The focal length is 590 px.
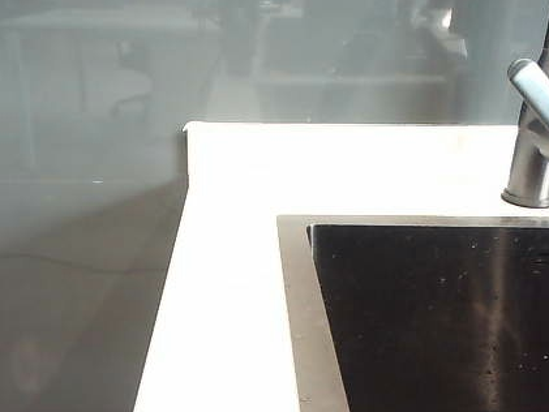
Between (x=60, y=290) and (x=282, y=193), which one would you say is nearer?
(x=282, y=193)

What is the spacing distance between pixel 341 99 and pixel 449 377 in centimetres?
29.8

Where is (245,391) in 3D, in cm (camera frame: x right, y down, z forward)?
(-1.5, 9.8, 31.0)

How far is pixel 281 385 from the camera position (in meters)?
0.316

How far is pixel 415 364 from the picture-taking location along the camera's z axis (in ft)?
1.843

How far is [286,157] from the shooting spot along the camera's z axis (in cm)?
64.2

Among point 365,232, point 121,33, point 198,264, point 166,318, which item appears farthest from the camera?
point 121,33

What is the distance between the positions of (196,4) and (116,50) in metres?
0.095

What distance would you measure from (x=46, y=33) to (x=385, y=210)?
0.386 m

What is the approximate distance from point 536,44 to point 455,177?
154 mm

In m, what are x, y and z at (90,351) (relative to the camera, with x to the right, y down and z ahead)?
(-0.232, 0.183, 0.734)

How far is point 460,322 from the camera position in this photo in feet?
1.801

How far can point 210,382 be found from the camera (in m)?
0.317

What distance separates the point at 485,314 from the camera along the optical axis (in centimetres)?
54.7

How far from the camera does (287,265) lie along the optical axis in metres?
0.444

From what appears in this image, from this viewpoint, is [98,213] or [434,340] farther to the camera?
[98,213]

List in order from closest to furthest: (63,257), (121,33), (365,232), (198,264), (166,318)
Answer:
(166,318) → (198,264) → (365,232) → (121,33) → (63,257)

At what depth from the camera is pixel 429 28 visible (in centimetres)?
61.4

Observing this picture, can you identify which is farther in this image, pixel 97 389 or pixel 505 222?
pixel 97 389

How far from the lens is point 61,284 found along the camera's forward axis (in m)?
0.700

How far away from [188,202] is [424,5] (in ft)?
1.009

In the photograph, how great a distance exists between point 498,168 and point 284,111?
0.234 m

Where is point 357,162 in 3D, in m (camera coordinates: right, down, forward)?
(0.090, -0.047, 0.644)
